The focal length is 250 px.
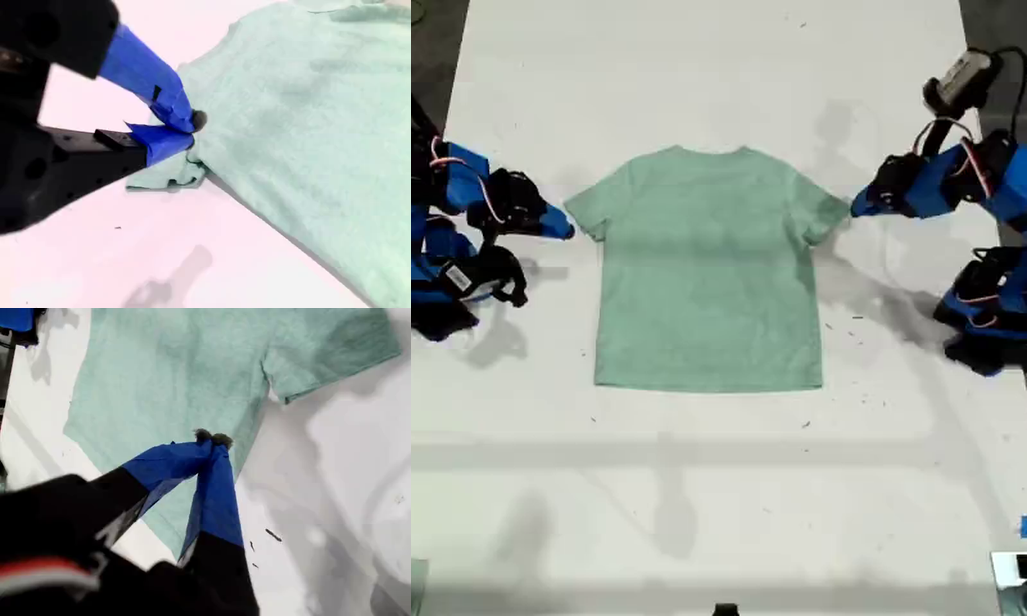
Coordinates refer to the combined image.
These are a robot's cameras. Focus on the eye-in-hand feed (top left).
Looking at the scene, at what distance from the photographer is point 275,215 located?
0.431 feet

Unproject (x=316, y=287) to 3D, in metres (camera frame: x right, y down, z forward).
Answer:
(0.047, 0.056, 0.108)

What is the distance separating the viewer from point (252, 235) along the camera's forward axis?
0.135 metres

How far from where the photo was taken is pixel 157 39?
29.3cm

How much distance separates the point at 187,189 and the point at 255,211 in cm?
4.9

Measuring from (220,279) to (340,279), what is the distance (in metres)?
0.056

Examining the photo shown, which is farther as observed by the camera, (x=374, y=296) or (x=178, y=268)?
(x=178, y=268)

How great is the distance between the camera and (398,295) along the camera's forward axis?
0.319 feet

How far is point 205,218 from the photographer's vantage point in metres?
0.150

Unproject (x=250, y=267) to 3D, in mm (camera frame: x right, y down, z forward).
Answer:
(22, 56, 127)

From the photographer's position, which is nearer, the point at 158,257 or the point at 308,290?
the point at 308,290

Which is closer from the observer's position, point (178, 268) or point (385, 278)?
point (385, 278)

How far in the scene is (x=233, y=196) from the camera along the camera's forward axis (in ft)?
0.496

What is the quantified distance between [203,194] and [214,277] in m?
0.049

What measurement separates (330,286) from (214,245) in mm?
59

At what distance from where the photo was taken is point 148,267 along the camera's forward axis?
0.150m

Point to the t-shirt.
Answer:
[309, 96]

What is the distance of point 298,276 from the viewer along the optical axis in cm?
11.4
